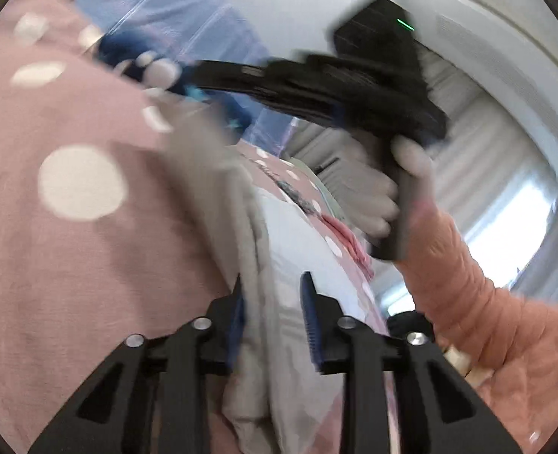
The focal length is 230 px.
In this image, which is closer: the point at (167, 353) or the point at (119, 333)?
the point at (167, 353)
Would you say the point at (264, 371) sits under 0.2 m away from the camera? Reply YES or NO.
YES
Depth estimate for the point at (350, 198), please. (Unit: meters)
0.169 m
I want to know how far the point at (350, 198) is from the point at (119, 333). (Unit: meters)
0.170 m
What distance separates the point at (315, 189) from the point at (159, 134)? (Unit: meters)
1.075 m
